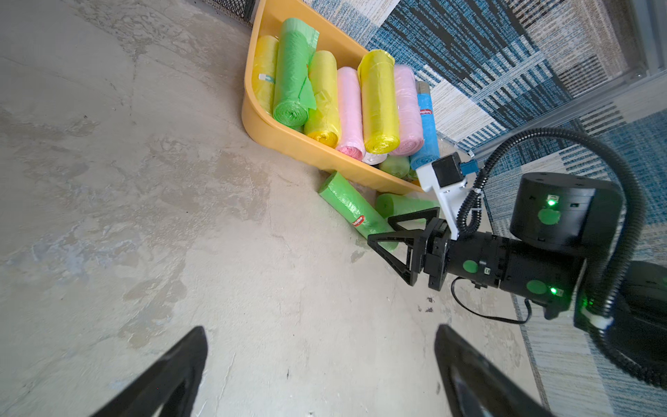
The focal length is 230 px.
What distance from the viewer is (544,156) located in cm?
63.6

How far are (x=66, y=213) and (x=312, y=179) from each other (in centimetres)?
26.0

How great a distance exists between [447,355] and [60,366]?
26.3cm

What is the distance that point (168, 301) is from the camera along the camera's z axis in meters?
0.22

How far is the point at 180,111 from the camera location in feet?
0.91

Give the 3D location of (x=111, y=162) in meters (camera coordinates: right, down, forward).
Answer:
(-0.204, -0.036, 0.225)

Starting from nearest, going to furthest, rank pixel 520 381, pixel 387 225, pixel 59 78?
pixel 59 78 < pixel 387 225 < pixel 520 381

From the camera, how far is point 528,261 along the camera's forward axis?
24.4 centimetres

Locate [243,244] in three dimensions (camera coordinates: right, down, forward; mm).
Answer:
(-91, 45, 270)

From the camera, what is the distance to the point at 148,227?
22.6cm

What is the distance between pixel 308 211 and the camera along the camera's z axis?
33.3 cm

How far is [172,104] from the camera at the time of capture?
0.904 ft

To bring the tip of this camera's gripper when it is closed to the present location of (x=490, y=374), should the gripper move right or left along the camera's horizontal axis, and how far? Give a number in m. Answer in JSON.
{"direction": "right", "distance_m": 0.048}

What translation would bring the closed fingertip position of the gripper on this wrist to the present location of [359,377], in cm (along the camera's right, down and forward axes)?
(4.8, 16.1, 20.5)

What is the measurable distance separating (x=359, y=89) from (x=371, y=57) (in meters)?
0.04

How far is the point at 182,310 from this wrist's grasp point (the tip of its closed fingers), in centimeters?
18.9

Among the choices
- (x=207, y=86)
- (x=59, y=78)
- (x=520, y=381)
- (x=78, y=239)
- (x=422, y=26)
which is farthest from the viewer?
(x=520, y=381)

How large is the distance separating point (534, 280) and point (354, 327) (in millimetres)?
210

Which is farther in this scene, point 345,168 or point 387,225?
point 387,225

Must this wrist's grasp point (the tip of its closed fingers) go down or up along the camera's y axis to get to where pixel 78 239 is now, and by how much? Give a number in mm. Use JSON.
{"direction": "up", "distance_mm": 21}

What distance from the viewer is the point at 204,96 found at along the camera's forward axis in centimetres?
30.2

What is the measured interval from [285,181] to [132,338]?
21.7 centimetres

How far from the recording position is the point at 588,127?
57.1 centimetres

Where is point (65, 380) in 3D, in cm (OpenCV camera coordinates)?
(-18.9, 12.4, 17.2)

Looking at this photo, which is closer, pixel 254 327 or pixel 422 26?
pixel 254 327

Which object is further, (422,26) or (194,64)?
(422,26)

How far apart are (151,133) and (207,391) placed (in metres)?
0.25
